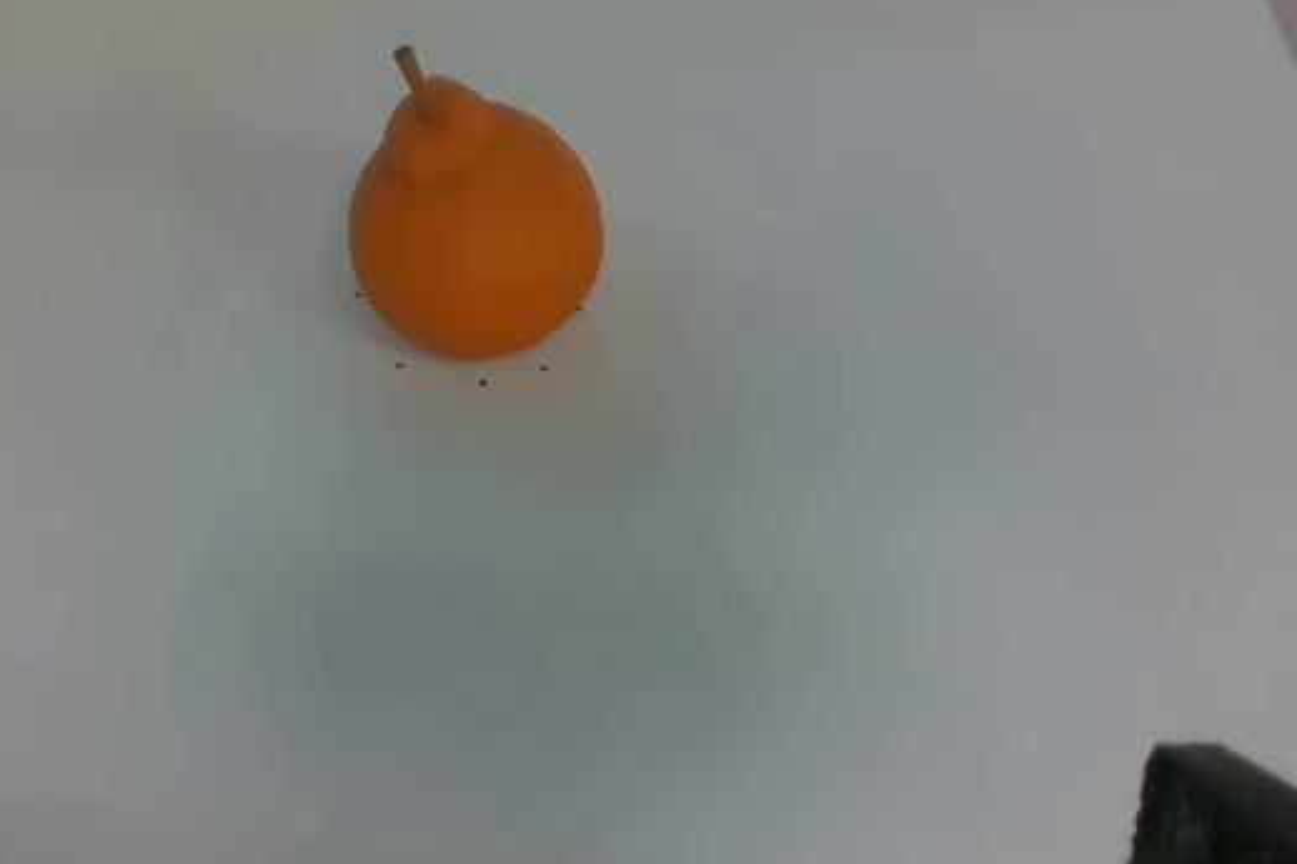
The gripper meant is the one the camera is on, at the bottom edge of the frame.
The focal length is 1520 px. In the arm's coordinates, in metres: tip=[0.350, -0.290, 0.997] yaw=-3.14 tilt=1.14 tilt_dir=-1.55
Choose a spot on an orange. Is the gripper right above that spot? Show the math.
Orange: at (474, 221)
Where the gripper would land: below the picture
Error right in the picture: about -0.007 m
Error up in the picture: about 0.260 m
Picture right, in the arm's axes = (cos(yaw), sin(yaw)) = (cos(-3.14), sin(-3.14)) = (-1.000, -0.002)
Picture up, in the arm's axes = (-sin(yaw), cos(yaw)) = (0.002, -1.000)
Move = error right * picture right + error up * picture up = -0.007 * (-1.000, -0.002) + 0.260 * (0.002, -1.000) = (0.008, -0.260) m
Target = tip + move = (0.350, -0.290) + (0.008, -0.260) = (0.358, -0.550) m
Length of the move = sqrt(0.008^2 + (-0.260)^2) = 0.260 m
Lined up (within 0.02 m)? 0.260 >= 0.02, so no
